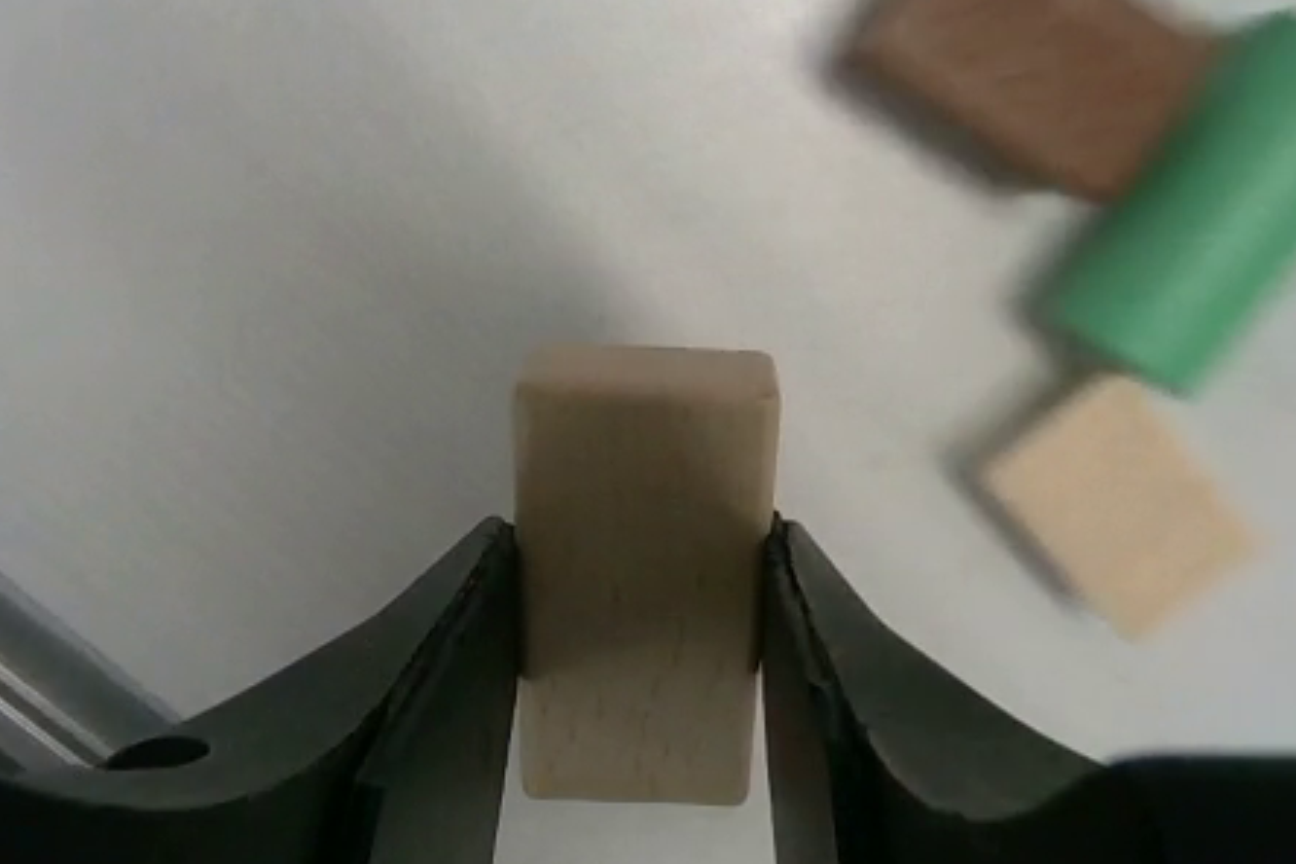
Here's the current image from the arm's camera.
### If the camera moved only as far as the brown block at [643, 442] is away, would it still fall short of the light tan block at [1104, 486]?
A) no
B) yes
B)

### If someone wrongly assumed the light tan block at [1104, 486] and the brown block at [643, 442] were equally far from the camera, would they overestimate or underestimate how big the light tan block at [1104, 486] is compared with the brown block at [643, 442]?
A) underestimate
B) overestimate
A)

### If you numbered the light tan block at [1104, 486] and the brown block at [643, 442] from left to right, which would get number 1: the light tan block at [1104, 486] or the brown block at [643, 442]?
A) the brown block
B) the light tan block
A)

